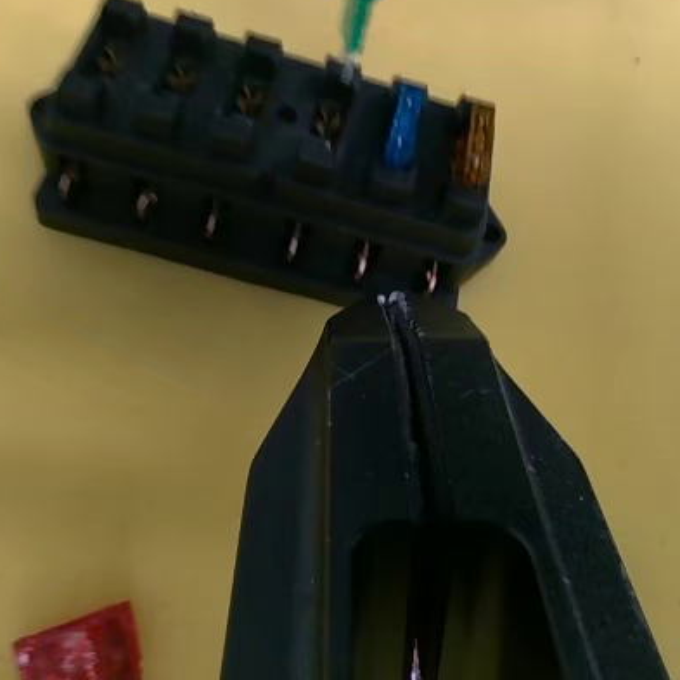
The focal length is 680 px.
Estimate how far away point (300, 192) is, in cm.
13.4
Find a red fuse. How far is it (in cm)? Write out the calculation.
Position in the image: (78, 651)
Edges: (19, 640), (137, 640)
Span in pixels = 137 − 19 = 118 px
Physical span ≈ 1.8 cm
Distance = focal length × physical span / span in pixels = 680 × 1.8 / 118 = 10.4 cm
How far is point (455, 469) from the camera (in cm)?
6.1
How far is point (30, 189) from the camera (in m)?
0.152
